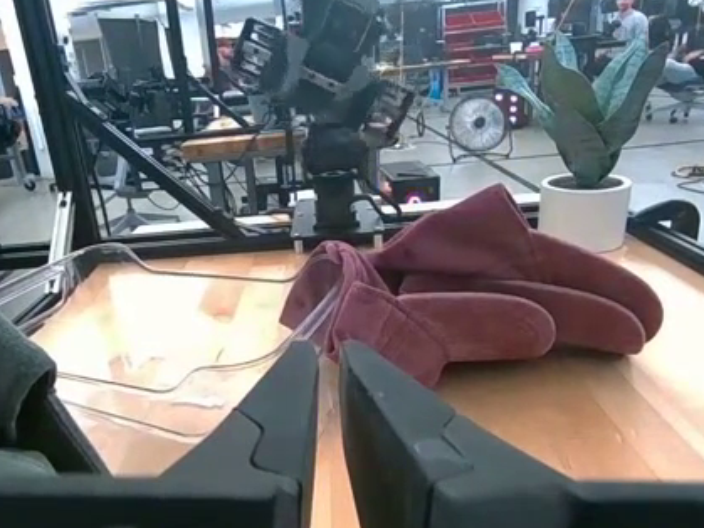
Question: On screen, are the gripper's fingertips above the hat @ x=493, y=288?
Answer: No.

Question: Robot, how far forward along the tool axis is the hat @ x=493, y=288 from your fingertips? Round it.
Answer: 0.27 m.

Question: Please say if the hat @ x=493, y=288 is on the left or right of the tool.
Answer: Right.

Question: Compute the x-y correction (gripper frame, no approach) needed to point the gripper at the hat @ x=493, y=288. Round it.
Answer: 0.15 m to the right, 0.08 m down.

